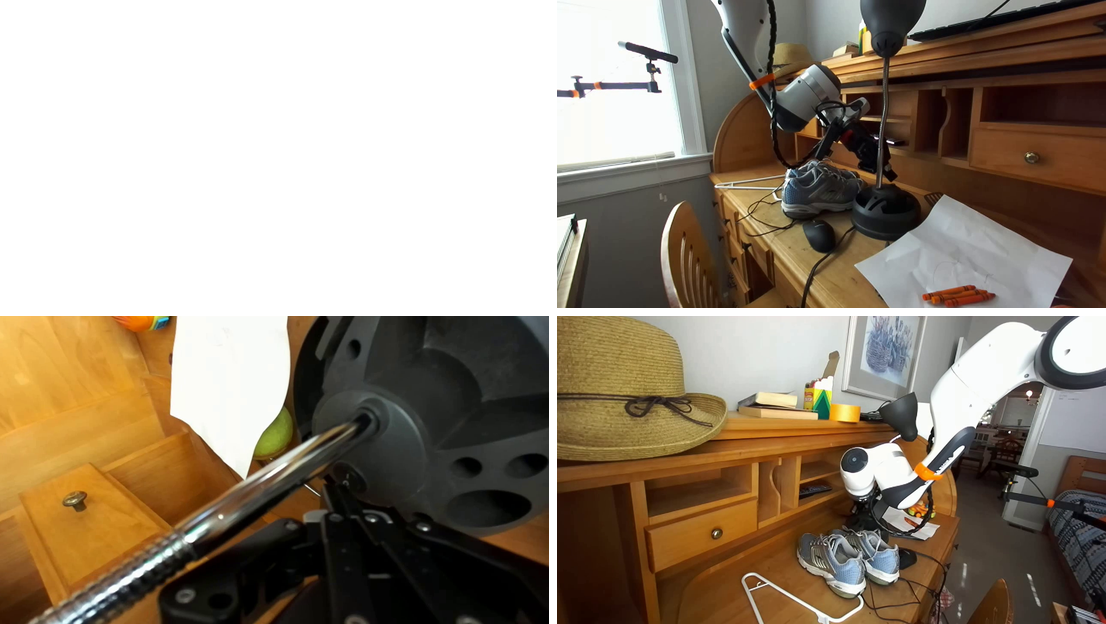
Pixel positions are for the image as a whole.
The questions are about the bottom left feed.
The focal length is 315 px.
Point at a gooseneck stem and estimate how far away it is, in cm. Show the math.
Position in the image: (266, 489)
Endpoints: (188, 517), (211, 551)
Size in the image = √((211 - 188)² + (551 - 517)²) = 41 px
Real size ≈ 1.3 cm
Depth = focal length · real size / size in the image = 315 · 1.3 / 41 = 10.0 cm
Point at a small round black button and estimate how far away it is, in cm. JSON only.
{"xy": [353, 477], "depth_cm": 17.4}
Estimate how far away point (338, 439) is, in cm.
13.3
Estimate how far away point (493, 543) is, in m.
0.24
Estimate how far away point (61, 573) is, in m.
0.25
